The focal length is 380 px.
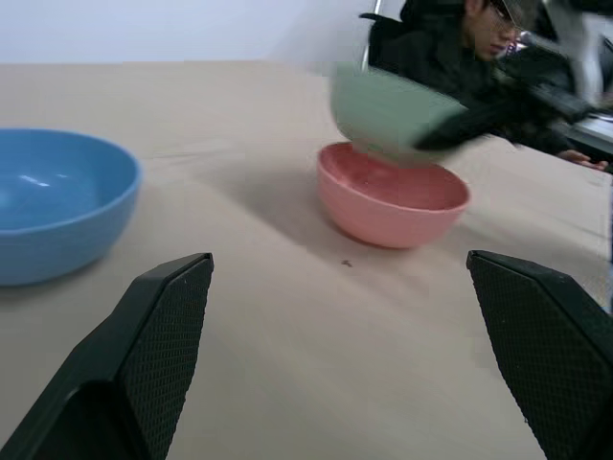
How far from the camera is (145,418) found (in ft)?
0.20

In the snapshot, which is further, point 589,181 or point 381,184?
point 589,181

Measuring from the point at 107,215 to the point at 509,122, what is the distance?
26.9cm

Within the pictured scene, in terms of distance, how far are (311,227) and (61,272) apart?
18.9 cm

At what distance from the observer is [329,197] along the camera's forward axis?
1.029ft

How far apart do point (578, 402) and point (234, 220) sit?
281 millimetres

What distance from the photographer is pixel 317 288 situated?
269mm

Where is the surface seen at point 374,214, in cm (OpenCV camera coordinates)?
(5.2, -1.3, 29.1)

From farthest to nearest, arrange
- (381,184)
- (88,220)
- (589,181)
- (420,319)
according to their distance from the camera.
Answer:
1. (589,181)
2. (381,184)
3. (420,319)
4. (88,220)

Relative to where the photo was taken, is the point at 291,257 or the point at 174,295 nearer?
the point at 174,295

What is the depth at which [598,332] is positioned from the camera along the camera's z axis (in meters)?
0.06

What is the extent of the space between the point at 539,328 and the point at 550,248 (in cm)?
38.7

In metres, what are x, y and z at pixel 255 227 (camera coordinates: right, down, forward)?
(-0.043, -0.003, 0.318)

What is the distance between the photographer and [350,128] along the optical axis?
0.997 feet

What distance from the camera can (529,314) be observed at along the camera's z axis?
7.6cm

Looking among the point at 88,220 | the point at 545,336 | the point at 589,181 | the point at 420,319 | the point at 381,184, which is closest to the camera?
the point at 545,336

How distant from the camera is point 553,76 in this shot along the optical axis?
0.821 ft

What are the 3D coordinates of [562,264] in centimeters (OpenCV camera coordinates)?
(25.6, 3.3, 37.3)

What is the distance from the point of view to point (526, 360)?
0.08 m

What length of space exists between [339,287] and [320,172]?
99 millimetres

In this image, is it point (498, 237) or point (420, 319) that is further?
point (498, 237)

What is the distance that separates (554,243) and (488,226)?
7.5 centimetres

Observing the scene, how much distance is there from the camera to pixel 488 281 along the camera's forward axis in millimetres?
92
